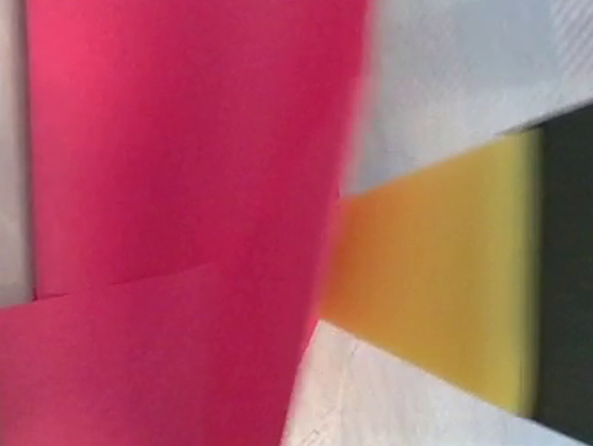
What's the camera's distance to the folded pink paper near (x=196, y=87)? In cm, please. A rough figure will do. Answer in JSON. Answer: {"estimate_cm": 13}
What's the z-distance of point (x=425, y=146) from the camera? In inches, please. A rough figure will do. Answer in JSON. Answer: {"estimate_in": 9}
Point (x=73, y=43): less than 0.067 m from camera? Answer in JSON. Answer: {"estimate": false}
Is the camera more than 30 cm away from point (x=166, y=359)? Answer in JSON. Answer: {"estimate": false}
